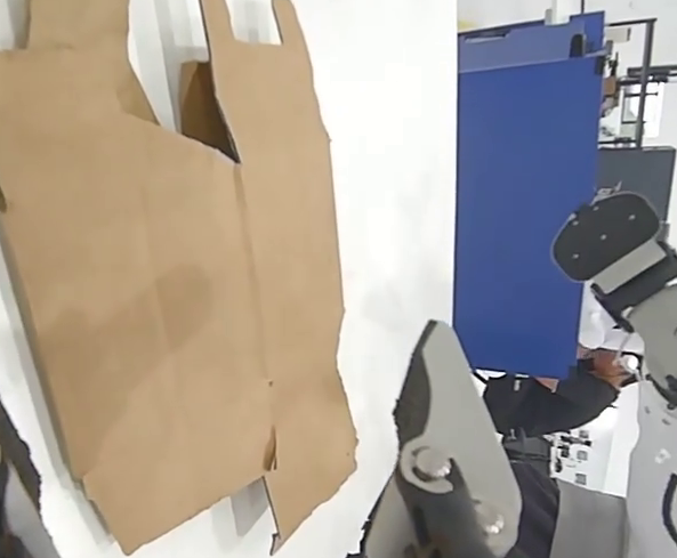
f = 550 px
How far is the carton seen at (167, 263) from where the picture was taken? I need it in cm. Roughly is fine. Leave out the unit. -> 17
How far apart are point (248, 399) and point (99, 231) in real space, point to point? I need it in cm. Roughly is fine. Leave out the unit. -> 9
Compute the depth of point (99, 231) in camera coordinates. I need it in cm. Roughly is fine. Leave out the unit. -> 15
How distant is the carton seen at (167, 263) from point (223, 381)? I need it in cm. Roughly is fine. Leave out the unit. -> 5
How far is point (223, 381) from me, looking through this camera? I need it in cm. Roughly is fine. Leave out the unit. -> 19
